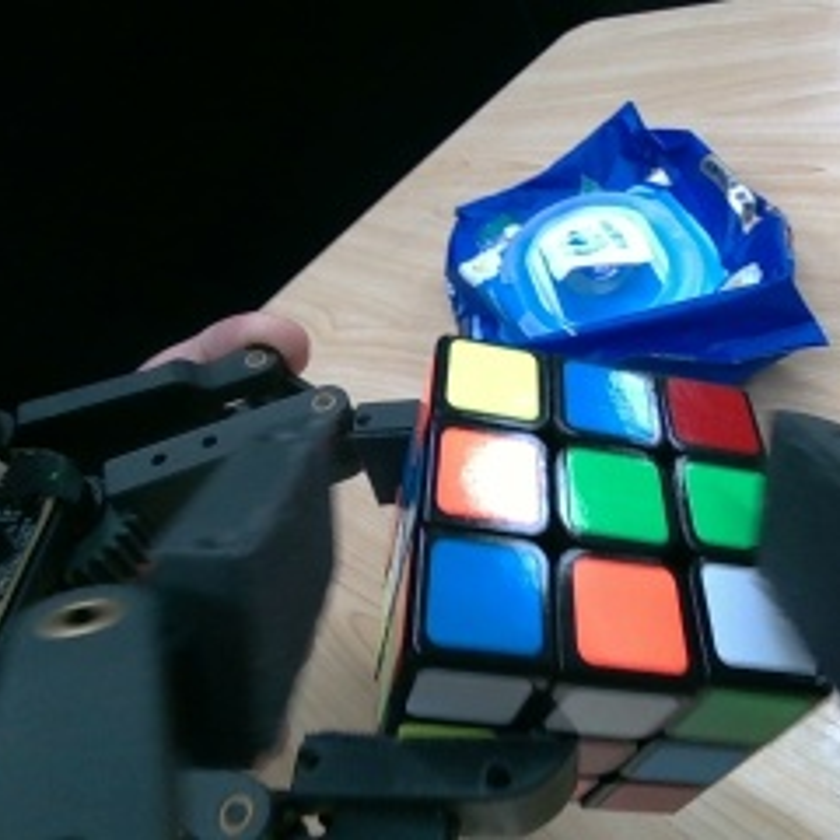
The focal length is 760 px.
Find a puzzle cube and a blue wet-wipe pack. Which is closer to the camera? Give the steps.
Puzzle cube: pixel (586, 624), depth ≈ 9.9 cm
Blue wet-wipe pack: pixel (624, 260), depth ≈ 29.8 cm
Depths: 9.9 < 29.8
Closer: puzzle cube
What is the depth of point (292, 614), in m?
0.08
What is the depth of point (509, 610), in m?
0.10
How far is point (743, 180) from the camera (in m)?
0.37
